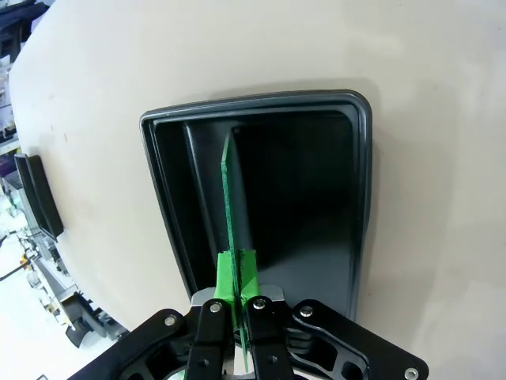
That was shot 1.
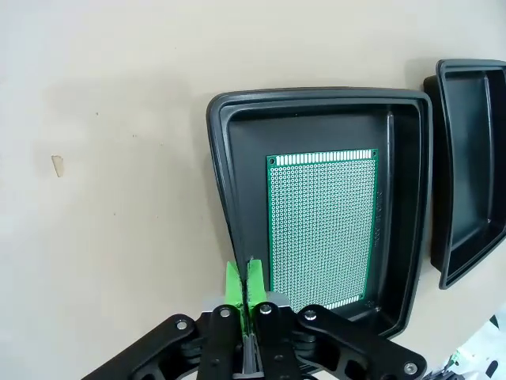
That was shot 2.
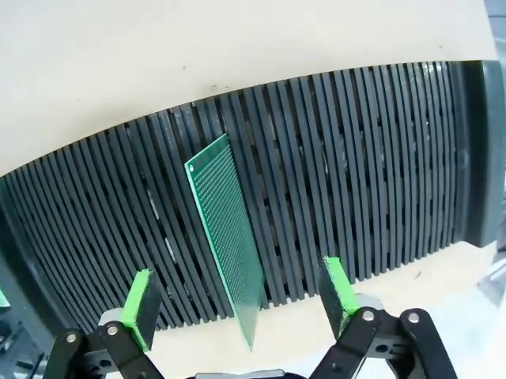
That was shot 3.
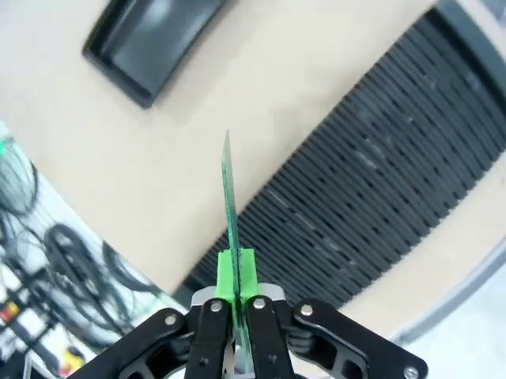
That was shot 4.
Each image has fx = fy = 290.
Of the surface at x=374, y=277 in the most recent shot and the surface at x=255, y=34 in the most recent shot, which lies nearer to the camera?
surface at x=255, y=34 in the most recent shot
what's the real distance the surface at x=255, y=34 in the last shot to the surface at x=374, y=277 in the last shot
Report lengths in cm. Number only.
31.3
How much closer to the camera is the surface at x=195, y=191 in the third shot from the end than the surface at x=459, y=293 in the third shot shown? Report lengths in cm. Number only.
13.9
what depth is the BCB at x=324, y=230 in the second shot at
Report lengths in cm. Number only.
17.5
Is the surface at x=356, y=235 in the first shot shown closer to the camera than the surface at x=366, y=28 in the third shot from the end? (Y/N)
Y
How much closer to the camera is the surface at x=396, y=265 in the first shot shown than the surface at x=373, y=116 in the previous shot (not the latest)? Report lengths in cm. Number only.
4.2
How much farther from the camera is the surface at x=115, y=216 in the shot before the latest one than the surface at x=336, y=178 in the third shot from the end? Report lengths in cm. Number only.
2.9
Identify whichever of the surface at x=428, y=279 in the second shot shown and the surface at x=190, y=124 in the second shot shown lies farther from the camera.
surface at x=428, y=279 in the second shot shown
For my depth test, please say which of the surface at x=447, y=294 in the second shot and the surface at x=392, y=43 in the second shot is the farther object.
surface at x=447, y=294 in the second shot
